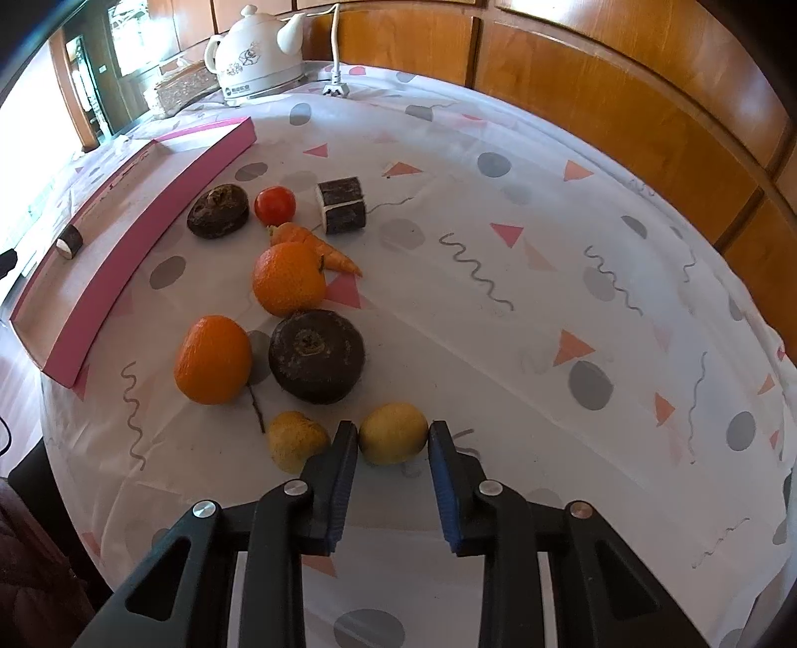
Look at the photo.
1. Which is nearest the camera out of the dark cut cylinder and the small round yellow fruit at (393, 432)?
small round yellow fruit
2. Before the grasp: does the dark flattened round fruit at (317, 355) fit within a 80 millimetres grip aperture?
Yes.
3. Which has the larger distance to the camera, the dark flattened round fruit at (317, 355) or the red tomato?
red tomato
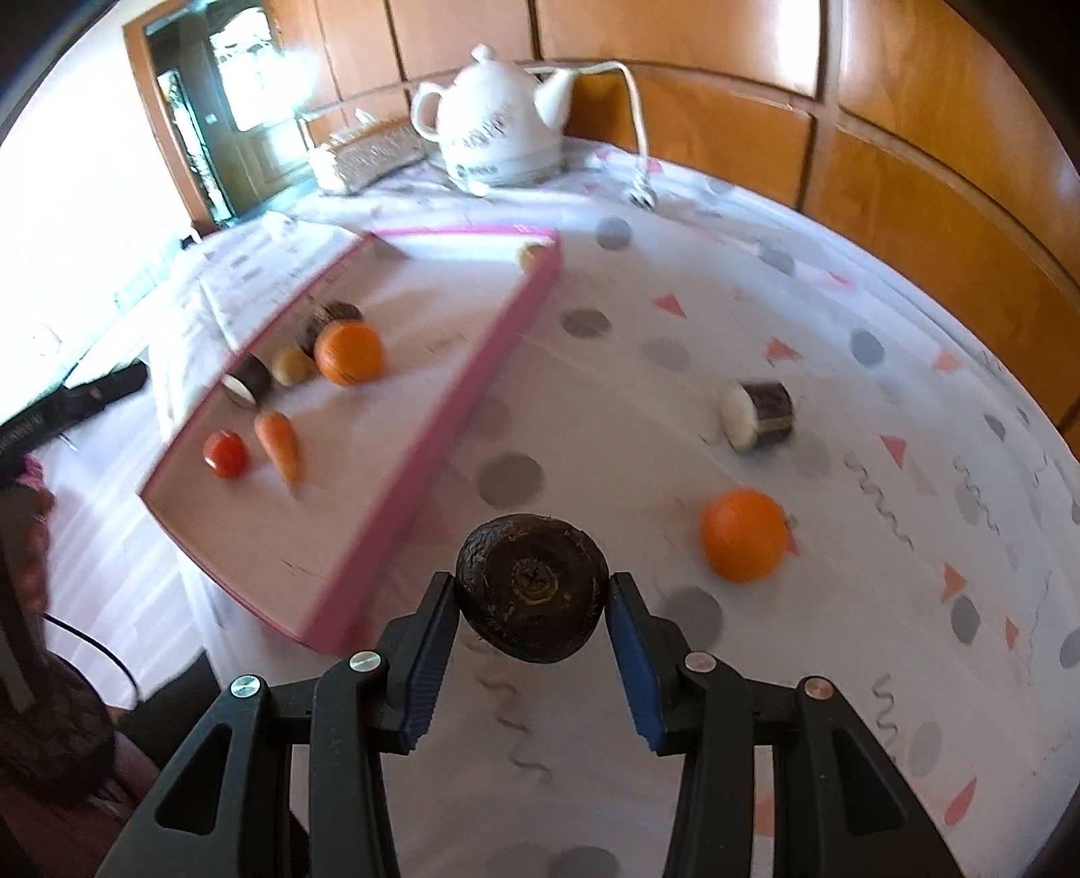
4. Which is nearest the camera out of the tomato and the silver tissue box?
tomato
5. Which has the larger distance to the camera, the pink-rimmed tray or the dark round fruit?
pink-rimmed tray
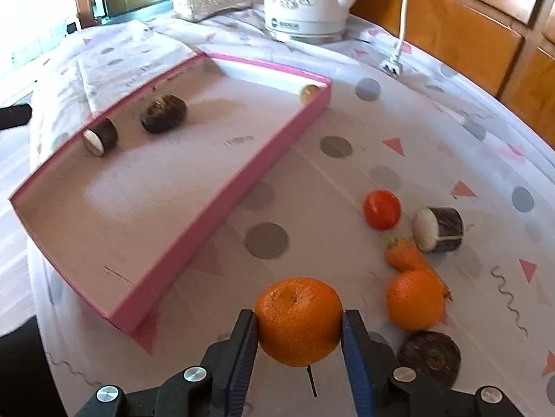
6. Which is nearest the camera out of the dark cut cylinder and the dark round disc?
dark round disc
